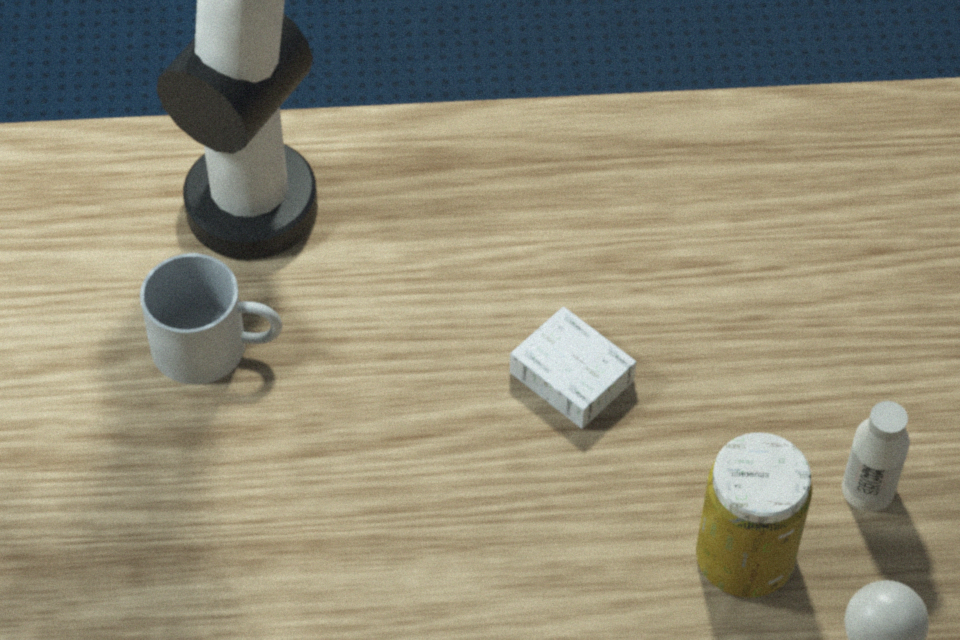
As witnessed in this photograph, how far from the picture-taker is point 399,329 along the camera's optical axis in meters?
1.993

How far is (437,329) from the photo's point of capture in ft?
6.541

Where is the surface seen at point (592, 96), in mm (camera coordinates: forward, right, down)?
(2151, 108, -215)

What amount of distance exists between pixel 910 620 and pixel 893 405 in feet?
0.577

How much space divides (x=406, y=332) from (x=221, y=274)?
0.174m

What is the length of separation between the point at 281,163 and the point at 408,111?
0.621ft

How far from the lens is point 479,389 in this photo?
1.957m

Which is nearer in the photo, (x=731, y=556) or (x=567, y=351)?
(x=731, y=556)

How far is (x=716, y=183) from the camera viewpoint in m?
2.091

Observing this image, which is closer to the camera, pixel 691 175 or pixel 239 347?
pixel 239 347

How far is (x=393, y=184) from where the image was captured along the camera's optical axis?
2.088 metres

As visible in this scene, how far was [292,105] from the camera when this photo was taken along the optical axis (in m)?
2.973

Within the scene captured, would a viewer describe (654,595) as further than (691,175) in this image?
No

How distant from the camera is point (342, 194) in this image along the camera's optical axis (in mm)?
2081

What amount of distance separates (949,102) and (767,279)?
285 mm

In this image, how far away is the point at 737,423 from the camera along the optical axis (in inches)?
76.32

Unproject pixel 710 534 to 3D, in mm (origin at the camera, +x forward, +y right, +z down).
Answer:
(1793, 185, 172)
